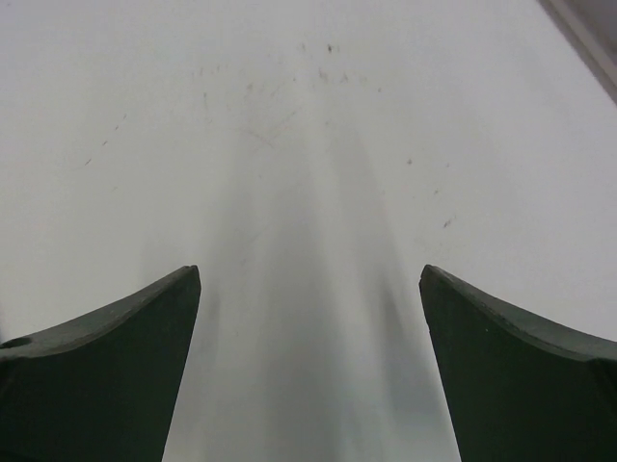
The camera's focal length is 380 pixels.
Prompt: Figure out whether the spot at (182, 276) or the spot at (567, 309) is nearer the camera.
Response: spot at (182, 276)

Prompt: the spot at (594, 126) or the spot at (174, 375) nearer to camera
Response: spot at (174, 375)

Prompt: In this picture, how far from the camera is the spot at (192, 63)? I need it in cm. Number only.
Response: 32

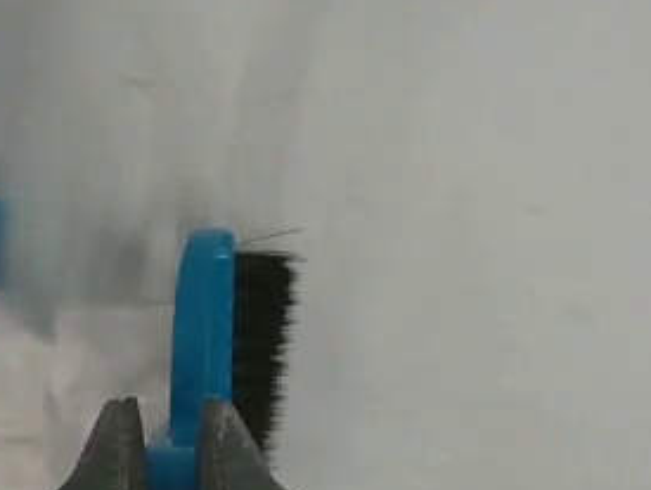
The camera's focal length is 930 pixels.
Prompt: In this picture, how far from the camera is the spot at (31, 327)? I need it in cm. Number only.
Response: 26

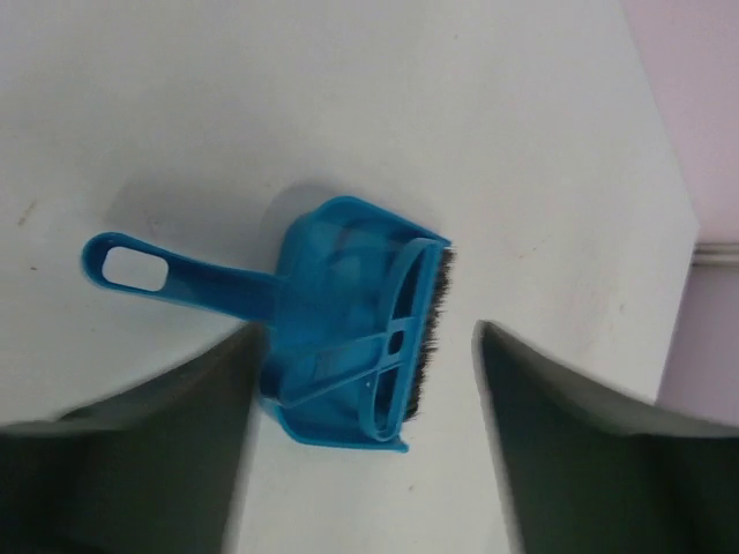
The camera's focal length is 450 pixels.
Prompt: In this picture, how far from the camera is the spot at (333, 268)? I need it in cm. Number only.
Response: 22

